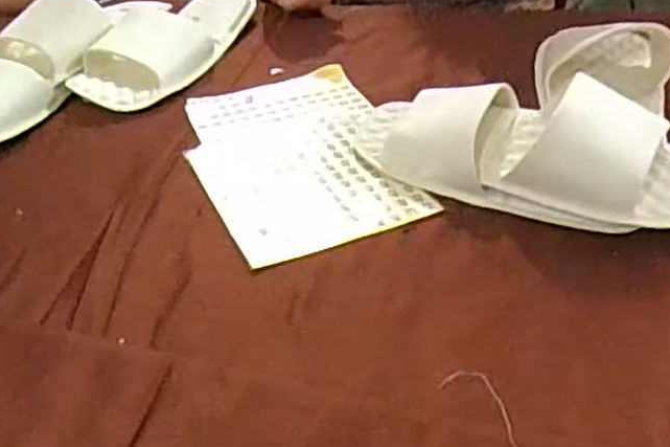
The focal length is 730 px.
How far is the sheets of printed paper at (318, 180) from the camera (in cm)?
64.9
